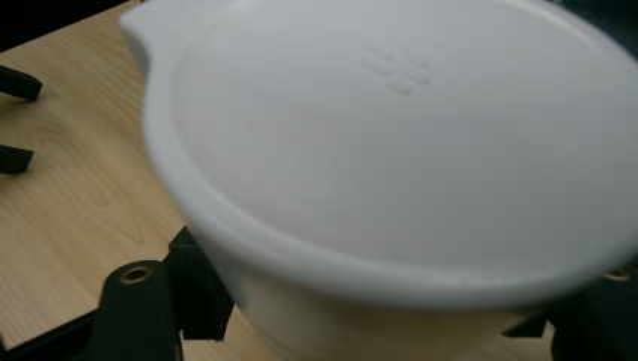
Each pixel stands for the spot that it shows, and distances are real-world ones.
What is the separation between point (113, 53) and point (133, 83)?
0.215 feet

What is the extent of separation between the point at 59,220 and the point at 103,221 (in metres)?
0.032

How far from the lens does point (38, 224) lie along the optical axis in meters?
0.236

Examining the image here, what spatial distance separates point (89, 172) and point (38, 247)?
6.7 centimetres

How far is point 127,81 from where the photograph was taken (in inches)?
13.14

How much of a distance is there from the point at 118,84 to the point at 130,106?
1.52 inches

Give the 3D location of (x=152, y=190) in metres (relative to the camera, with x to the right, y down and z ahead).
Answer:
(-0.130, 0.008, 0.255)

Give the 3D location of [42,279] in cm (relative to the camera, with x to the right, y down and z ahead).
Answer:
(-18.0, 6.5, 21.2)

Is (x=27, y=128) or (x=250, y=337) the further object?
(x=27, y=128)

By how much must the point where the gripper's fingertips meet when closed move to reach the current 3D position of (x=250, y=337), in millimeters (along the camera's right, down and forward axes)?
(-49, 86, 79)

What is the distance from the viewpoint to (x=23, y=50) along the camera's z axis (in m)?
0.364

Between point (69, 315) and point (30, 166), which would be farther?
point (30, 166)

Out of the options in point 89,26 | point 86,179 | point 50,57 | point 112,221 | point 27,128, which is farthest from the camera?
point 89,26

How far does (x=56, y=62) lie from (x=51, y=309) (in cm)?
28.3

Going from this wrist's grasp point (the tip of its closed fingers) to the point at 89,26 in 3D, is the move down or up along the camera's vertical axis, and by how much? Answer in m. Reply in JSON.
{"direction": "up", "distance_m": 0.195}

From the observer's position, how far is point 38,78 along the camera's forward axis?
1.099ft

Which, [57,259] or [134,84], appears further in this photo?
[134,84]

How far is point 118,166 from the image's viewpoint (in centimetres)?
26.9

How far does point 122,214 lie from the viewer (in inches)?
9.52

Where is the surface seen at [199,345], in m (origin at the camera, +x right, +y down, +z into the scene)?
(-0.070, 0.097, 0.190)

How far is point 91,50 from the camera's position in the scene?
36.6 centimetres

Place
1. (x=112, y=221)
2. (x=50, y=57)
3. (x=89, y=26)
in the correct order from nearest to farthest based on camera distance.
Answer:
(x=112, y=221) < (x=50, y=57) < (x=89, y=26)

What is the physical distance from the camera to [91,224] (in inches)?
9.29

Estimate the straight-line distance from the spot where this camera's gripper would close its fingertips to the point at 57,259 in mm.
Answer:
220

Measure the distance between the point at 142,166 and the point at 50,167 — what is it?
0.075 meters

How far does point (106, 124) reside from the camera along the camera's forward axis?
297 mm
